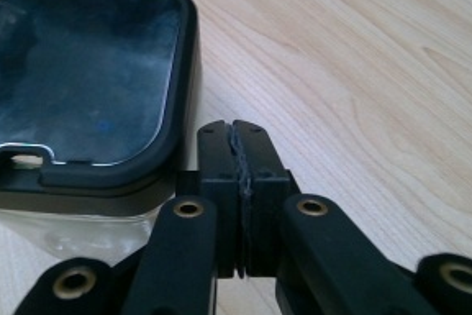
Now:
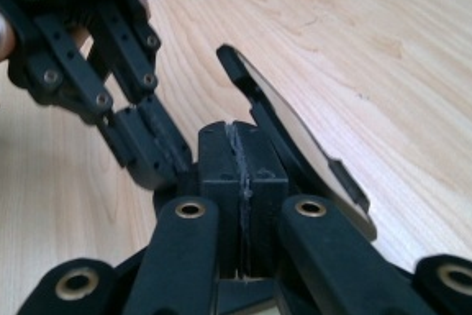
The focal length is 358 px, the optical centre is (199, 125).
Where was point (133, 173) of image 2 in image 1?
moved
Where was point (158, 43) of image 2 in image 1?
moved
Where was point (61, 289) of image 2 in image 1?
on the gripper
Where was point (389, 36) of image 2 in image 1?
out of view
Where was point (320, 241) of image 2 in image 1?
on the gripper
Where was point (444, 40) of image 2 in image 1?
out of view
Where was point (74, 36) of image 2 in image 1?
moved
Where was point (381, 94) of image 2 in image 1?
out of view
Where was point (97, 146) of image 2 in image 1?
out of view
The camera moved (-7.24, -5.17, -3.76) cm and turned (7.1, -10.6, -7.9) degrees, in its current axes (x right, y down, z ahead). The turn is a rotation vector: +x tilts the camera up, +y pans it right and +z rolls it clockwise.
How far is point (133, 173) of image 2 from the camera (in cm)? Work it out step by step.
Match in image 1: it moved, so can't triangulate
Depth ≈ 16.6 cm
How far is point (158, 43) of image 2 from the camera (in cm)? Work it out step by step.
Match in image 1: it moved, so can't triangulate
Depth ≈ 18.1 cm
